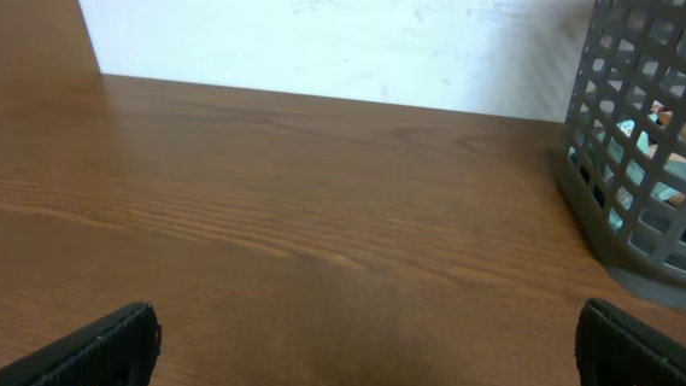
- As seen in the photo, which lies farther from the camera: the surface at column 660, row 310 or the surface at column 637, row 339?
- The surface at column 660, row 310
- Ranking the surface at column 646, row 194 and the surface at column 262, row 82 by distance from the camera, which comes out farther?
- The surface at column 262, row 82
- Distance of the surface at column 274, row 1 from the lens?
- 55.2cm
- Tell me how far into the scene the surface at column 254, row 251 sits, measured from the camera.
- 34.0cm
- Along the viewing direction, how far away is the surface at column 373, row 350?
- 26.8cm
